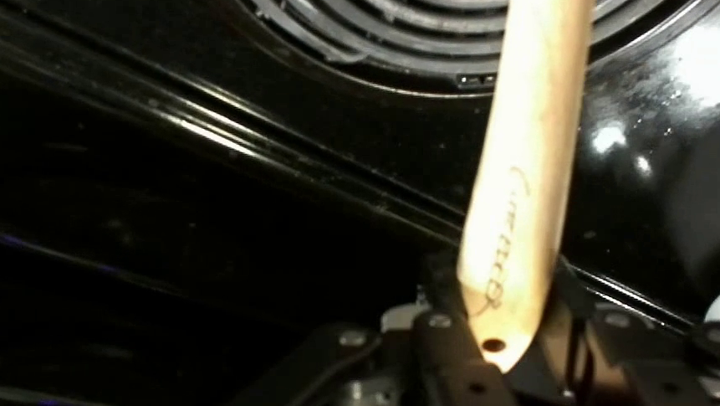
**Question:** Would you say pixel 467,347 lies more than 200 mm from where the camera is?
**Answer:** No.

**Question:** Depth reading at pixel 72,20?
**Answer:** 273 mm.

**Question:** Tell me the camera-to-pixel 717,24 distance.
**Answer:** 259 mm.

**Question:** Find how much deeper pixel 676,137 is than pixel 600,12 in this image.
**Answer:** 78 mm.

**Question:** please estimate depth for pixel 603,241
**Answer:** 409 mm.

